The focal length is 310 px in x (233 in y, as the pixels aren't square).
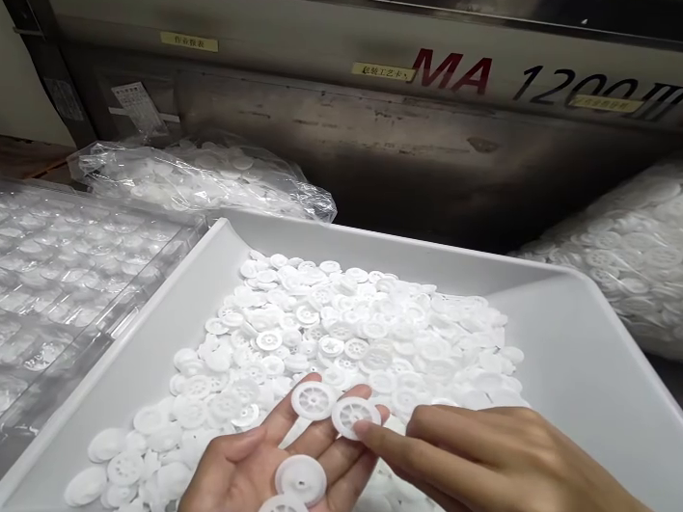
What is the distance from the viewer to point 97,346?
247 mm

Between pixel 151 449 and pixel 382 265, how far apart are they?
0.362m

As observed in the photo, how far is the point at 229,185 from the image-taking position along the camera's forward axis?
37.5 centimetres

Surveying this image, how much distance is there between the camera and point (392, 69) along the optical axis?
397 millimetres

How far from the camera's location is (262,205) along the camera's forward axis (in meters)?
0.399

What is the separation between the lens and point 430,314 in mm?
401

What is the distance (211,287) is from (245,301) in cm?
4.8

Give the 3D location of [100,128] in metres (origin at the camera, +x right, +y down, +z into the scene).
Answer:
(-0.396, -0.280, 0.449)

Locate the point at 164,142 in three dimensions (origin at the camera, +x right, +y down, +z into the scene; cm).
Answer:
(-27.9, -24.0, 44.8)

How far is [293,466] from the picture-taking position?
0.166 meters

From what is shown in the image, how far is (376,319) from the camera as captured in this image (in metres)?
0.364

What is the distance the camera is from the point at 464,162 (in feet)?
1.663

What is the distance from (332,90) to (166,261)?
1.209 ft

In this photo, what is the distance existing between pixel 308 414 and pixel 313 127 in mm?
464

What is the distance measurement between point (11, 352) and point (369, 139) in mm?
536

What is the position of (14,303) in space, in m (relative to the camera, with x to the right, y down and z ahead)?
(-0.325, 0.063, 0.257)

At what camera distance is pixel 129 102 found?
414 mm

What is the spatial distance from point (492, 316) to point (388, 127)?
1.212 ft
